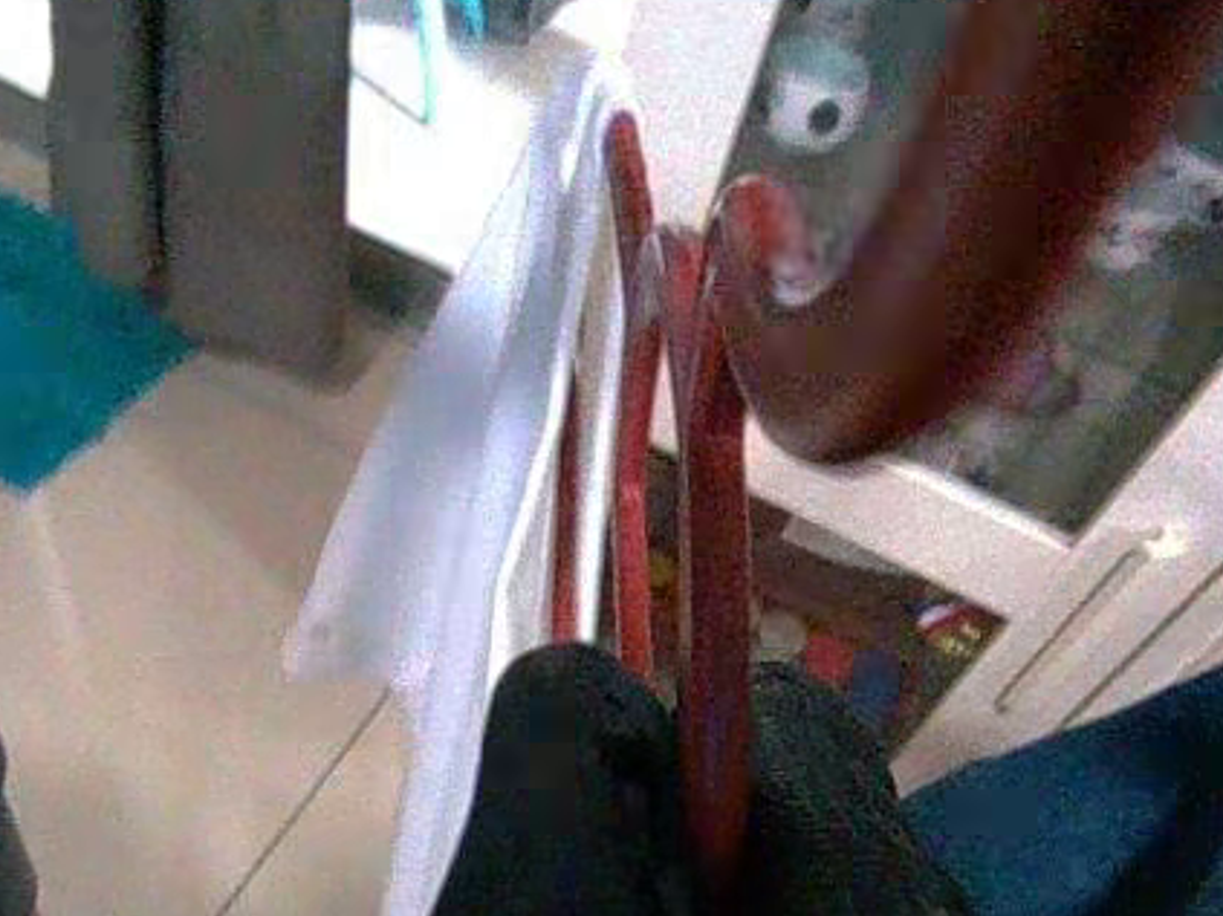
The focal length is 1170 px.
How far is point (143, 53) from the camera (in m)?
0.983
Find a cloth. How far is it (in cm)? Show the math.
Location: (200, 85)
Opposite edges: (50, 141), (342, 141)
Apparent size = 342 − 50 = 292 px
Physical size ≈ 26.6 cm
Depth = focal length × physical size ÷ apparent size = 1170 × 26.6 ÷ 292 = 106.6 cm
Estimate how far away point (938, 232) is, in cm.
6.6
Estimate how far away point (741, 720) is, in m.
0.072
